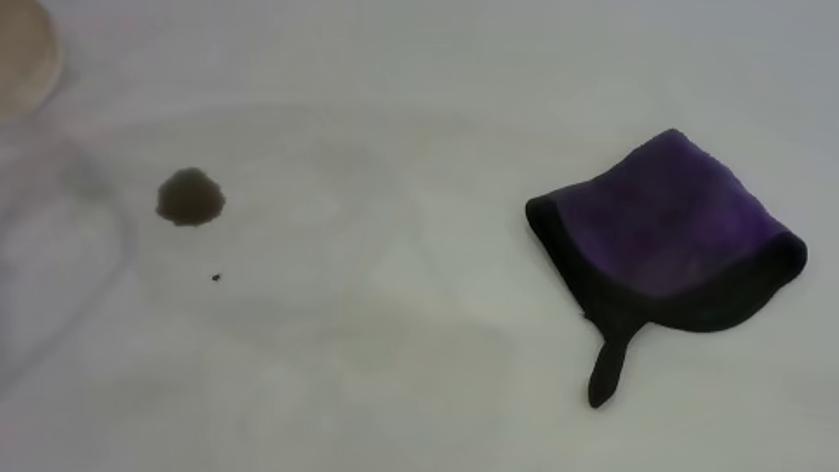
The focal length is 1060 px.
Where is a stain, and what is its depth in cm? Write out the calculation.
Position in the image: (190, 195)
Edge pixels: (170, 220), (210, 180)
Apparent span = √((210 − 170)² + (220 − 180)²) = 57 px
Actual span ≈ 3.3 cm
Distance from the camera = focal length × actual span ÷ apparent span = 1060 × 3.3 ÷ 57 = 61.4 cm
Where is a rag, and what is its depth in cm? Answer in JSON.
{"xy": [669, 237], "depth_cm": 57.6}
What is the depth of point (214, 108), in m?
0.629
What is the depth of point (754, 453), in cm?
52.5
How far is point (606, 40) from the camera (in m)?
0.672
